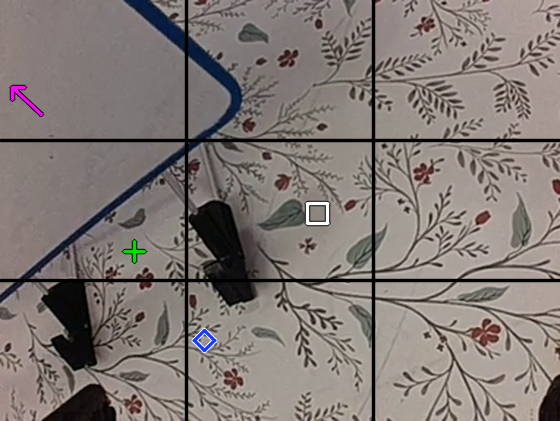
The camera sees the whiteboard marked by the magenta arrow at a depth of 17.4 cm.
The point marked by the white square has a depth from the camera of 32.7 cm.
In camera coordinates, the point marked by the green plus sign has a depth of 38.0 cm.
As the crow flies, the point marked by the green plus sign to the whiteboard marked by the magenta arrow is 22.0 cm.
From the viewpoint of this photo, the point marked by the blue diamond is 33.5 cm away.
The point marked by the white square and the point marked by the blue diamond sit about 11.7 cm from each other.
